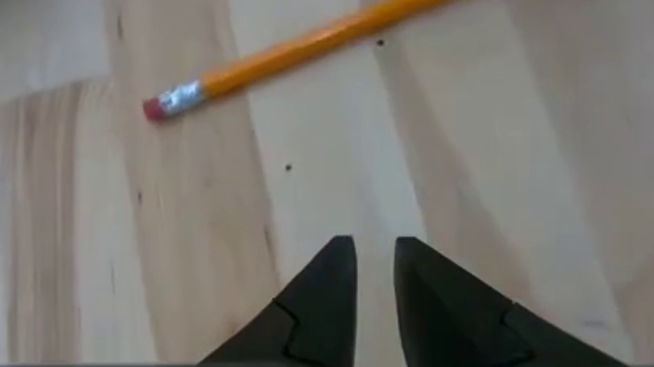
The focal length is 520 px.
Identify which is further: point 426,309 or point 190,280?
point 190,280

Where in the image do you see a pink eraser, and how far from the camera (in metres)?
[153, 110], 0.168 metres

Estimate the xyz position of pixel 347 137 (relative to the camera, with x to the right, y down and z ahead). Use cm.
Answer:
(0.6, -1.4, 16.4)

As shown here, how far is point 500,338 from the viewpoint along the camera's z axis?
2.55 inches

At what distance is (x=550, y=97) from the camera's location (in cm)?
16.4

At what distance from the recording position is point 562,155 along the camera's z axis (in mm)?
160

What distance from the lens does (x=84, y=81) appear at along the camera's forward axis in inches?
6.82

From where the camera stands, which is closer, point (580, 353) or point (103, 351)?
point (580, 353)

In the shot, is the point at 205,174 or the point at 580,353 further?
the point at 205,174

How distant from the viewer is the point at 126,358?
15.1 centimetres

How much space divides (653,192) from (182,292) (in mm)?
144

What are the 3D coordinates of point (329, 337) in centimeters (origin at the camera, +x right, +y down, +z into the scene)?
(0.0, 1.9, 6.5)

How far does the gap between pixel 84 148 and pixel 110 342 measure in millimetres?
61

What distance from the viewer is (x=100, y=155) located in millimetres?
167

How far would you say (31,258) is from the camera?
16.0cm

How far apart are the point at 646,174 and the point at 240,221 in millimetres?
124

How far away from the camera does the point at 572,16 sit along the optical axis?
17.0 cm
